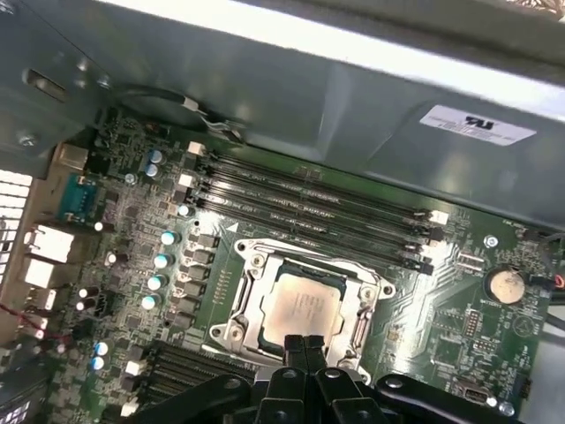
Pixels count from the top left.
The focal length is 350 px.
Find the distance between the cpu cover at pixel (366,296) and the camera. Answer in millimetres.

~210 millimetres

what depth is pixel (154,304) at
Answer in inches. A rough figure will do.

~8 inches

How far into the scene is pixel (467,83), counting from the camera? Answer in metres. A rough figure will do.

~0.07 metres

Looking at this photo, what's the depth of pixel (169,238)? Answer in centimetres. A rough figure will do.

~21 centimetres

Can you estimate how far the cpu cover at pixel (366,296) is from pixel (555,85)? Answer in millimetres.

~159 millimetres

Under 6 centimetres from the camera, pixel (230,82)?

No

